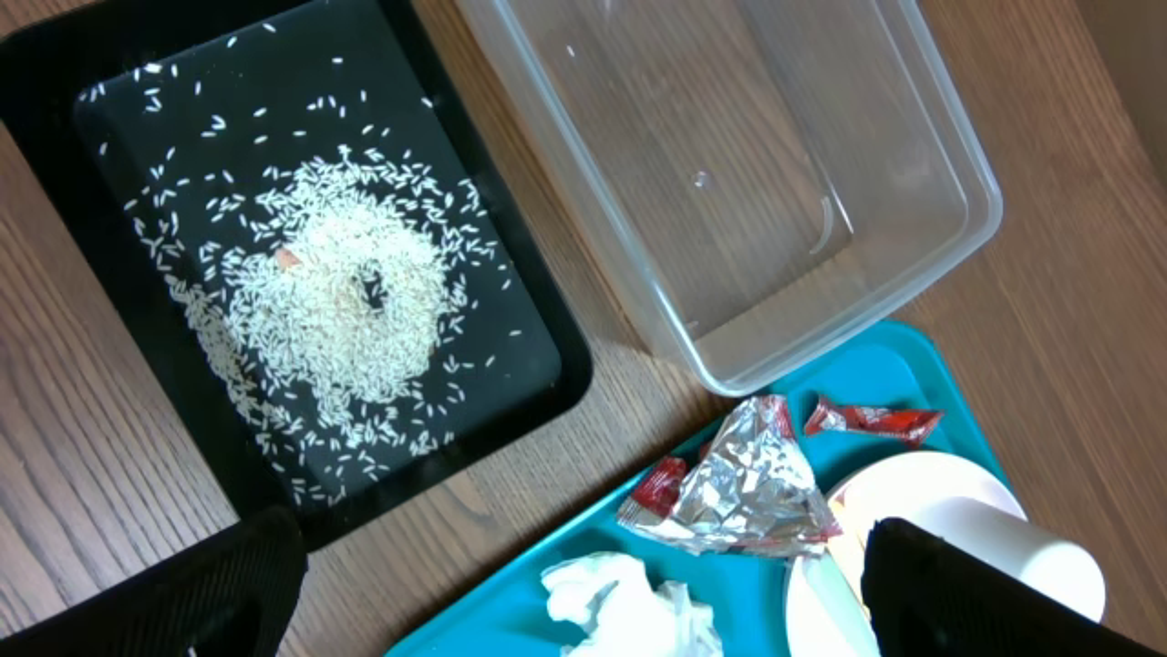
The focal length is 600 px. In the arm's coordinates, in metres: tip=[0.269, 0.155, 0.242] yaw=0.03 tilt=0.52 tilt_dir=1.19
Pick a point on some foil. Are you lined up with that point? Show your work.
Foil: at (743, 504)
Where the gripper would land: (485, 397)
Gap right in the image ≈ 0.141 m
Gap up in the image ≈ -0.057 m
Image right, in the arm's axes = (cos(yaw), sin(yaw)) = (cos(0.03), sin(0.03)) = (1.000, 0.030)
Image up, in the arm's axes = (-sin(yaw), cos(yaw)) = (-0.030, 1.000)
Move = gap right * image right + gap up * image up = 0.141 * (1.000, 0.030) + (-0.057) * (-0.030, 1.000) = (0.143, -0.053) m
New position = tip + move = (0.269, 0.155) + (0.143, -0.053) = (0.412, 0.102) m
Length of the move = sqrt(0.143^2 + (-0.053)^2) = 0.153 m
Lined up (within 0.02 m)? 0.153 >= 0.02, so no
